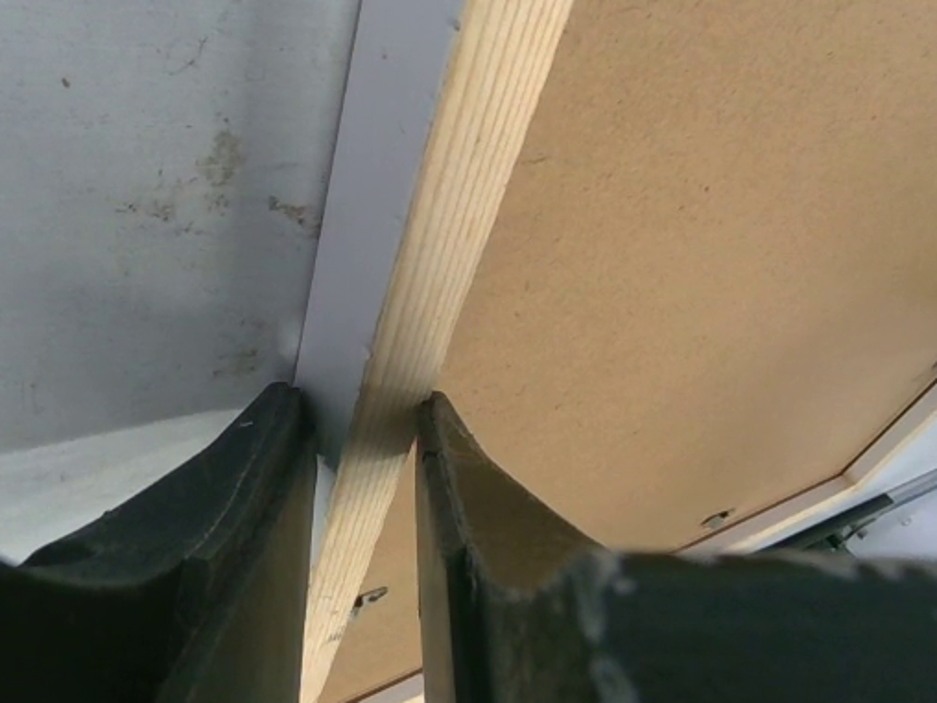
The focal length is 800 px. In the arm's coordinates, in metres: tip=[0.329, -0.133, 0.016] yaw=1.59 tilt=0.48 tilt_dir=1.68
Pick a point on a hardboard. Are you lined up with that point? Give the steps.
Hardboard: at (856, 104)
Where the gripper would land: (361, 403)
Error right in the image ≈ 0.111 m
Error up in the image ≈ 0.032 m
Image right, in the arm's axes = (cos(yaw), sin(yaw)) = (cos(1.59), sin(1.59)) = (-0.019, 1.000)
Image up, in the arm's axes = (-sin(yaw), cos(yaw)) = (-1.000, -0.019)
Move = error right * image right + error up * image up = 0.111 * (-0.019, 1.000) + 0.032 * (-1.000, -0.019) = (-0.034, 0.110) m
New position = tip + move = (0.329, -0.133) + (-0.034, 0.110) = (0.295, -0.023) m
Length of the move = sqrt((-0.034)^2 + 0.110^2) = 0.115 m
Lined up (within 0.02 m)? 0.115 >= 0.02, so no
